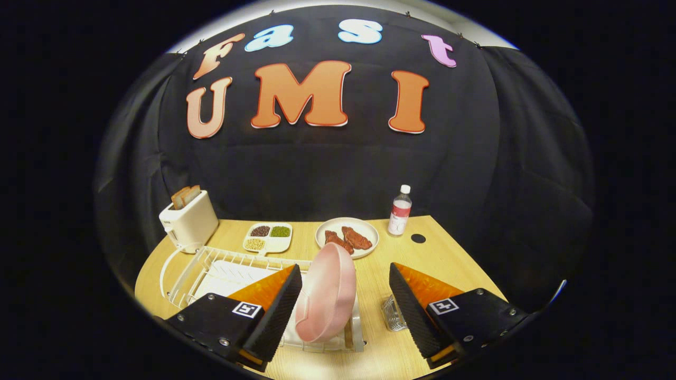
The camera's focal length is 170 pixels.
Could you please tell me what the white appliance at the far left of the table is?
It is a toaster with bread sticking out of the top.
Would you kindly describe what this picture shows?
A gripper with orange and black jaws is over a wooden table holding a pink bowl-like item, a white rack, a toaster, a sectioned dish, a plate of food and a bottle, with colorful letters reading "Fast UMI" on a black curtain behind.
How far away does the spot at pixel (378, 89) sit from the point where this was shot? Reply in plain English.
The picture puts the spot at pixel (378, 89) at a depth of 47.9 centimeters.
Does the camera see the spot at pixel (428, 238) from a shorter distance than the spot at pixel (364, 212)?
Yes.
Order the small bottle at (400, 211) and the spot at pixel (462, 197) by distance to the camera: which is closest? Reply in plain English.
Of the small bottle at (400, 211) and the spot at pixel (462, 197), the shallower in depth is the small bottle at (400, 211).
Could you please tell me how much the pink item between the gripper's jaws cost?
I'm afraid the photo doesn't show how much the pink item cost.
